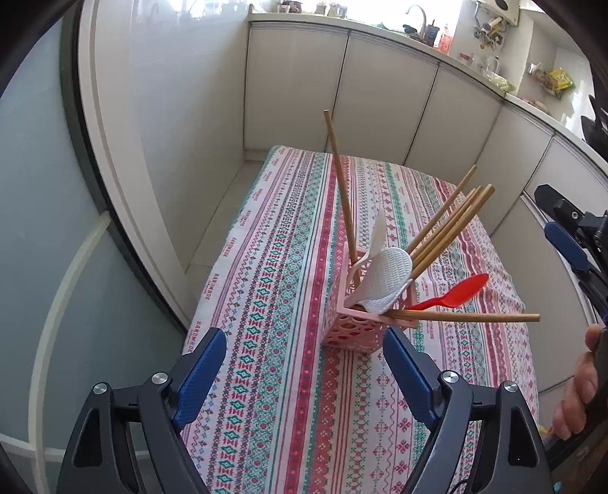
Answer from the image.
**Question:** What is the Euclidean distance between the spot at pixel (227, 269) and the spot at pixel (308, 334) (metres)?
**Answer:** 0.142 metres.

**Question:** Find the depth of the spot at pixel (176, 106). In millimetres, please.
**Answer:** 396 millimetres.

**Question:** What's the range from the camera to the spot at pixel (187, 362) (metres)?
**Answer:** 0.077 metres.

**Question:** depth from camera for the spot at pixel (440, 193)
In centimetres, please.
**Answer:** 55.6 centimetres.

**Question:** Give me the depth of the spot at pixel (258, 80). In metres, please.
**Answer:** 0.761 metres.

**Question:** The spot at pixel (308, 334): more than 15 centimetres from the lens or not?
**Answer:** Yes.

